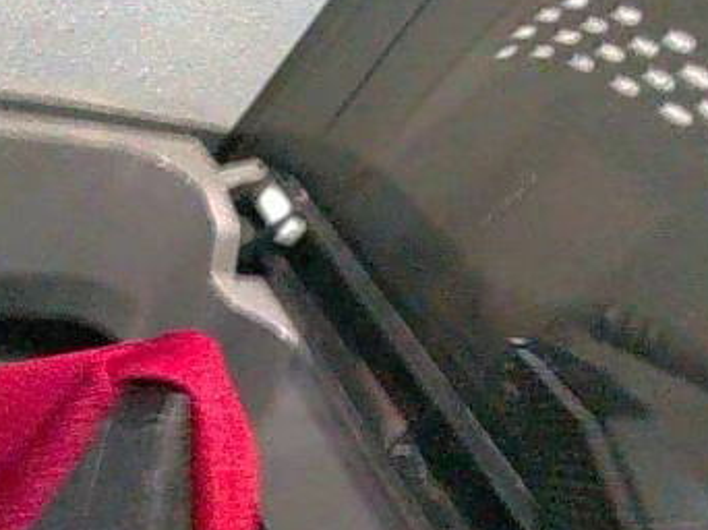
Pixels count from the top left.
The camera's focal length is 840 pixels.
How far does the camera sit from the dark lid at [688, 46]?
About 25.7 cm.
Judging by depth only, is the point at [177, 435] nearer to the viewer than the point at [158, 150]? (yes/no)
Yes.
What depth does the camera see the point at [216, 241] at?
About 32.8 cm.
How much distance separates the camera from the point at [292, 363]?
About 32.3 cm.
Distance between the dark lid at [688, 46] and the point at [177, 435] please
About 22.1 cm.
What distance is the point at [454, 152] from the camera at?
About 30.9 cm.
